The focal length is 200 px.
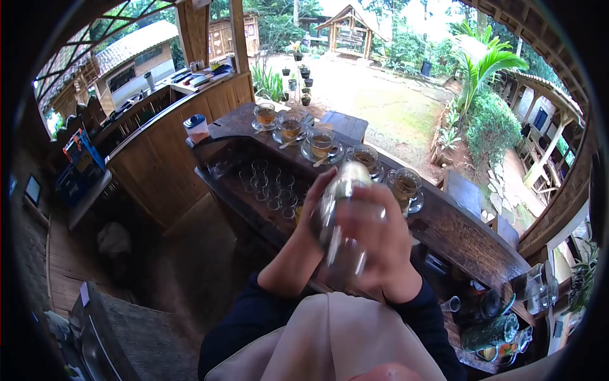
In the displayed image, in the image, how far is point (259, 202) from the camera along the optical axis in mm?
673

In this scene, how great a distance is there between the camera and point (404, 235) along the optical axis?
16.6 cm

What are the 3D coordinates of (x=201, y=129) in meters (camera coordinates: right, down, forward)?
(-0.409, -0.266, 0.640)

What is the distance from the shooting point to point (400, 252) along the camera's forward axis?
6.41 inches

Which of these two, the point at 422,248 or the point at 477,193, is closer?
the point at 422,248

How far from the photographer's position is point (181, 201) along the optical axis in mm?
1414

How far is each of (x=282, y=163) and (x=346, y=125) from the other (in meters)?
0.685

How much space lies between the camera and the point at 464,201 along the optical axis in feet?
2.852

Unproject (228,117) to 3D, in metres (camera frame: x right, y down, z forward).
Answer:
(-0.359, -0.366, 0.778)

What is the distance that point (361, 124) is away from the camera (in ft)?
4.093

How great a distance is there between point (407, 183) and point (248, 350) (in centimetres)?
54.9

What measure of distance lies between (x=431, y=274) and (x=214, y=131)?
0.983 metres

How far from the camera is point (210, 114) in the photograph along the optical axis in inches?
49.75

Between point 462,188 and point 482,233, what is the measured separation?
644mm

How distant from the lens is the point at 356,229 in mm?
158

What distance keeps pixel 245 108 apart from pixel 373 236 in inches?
33.85

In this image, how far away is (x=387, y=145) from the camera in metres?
2.761

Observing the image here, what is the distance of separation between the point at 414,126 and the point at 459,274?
3.423m

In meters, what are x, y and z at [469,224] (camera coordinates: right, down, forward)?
(0.545, 0.088, 0.481)
